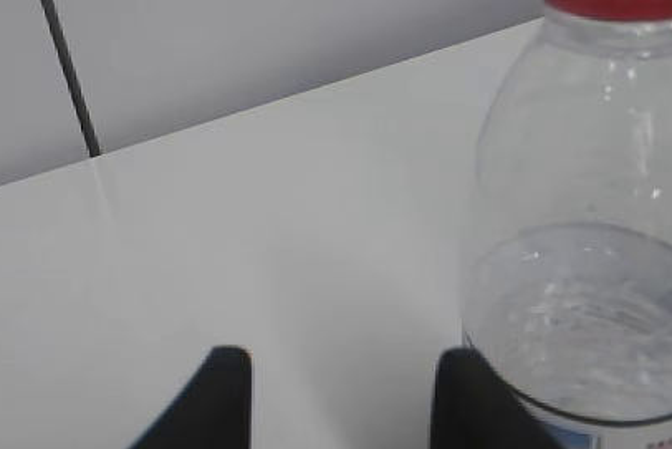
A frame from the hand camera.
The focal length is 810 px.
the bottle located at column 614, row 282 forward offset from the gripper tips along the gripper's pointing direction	0.040m
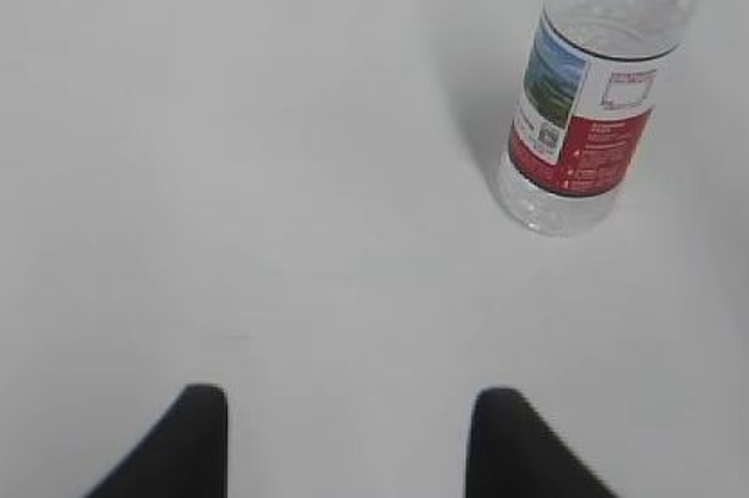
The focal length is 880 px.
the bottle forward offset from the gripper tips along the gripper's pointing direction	0.261m
